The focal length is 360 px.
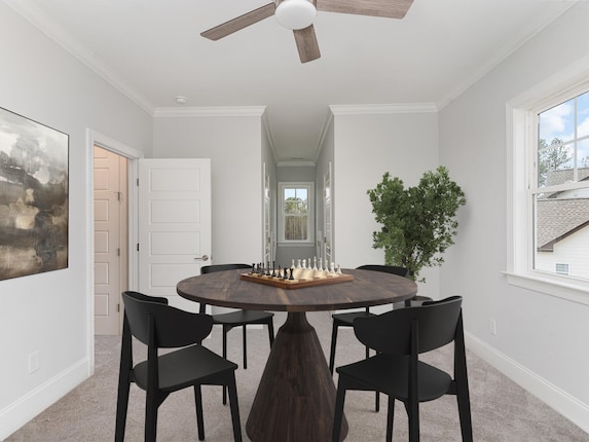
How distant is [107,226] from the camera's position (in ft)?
13.5

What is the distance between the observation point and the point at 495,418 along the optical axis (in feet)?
7.54

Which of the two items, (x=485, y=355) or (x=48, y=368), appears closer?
(x=48, y=368)

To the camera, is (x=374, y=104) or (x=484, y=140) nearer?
(x=484, y=140)

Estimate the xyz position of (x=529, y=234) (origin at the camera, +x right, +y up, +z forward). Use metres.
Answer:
(1.89, -0.11, 2.92)

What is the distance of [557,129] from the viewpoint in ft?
8.69

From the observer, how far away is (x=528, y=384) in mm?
2689

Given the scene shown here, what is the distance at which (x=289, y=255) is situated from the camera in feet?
27.6

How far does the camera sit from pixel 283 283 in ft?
6.17

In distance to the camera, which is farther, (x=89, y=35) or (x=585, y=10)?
(x=89, y=35)

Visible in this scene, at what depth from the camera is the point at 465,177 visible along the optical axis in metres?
3.83

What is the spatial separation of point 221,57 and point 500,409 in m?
3.43

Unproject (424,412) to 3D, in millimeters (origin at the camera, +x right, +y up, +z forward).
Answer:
(845, -1252, 2373)

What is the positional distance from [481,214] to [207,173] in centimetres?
290

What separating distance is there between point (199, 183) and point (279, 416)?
2815 millimetres

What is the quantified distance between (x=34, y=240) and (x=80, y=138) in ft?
3.22

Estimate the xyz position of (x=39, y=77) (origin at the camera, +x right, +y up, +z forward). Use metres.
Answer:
(-1.75, 0.98, 2.48)

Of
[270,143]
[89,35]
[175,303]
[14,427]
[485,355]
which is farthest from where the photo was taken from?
[270,143]

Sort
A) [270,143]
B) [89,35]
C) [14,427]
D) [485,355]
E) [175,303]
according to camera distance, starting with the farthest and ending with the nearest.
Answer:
[270,143] > [175,303] > [485,355] > [89,35] > [14,427]

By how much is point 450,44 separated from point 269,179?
3.83 m

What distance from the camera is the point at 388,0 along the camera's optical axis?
1701 millimetres

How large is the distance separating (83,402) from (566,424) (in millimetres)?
3164

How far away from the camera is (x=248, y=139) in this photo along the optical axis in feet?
15.1
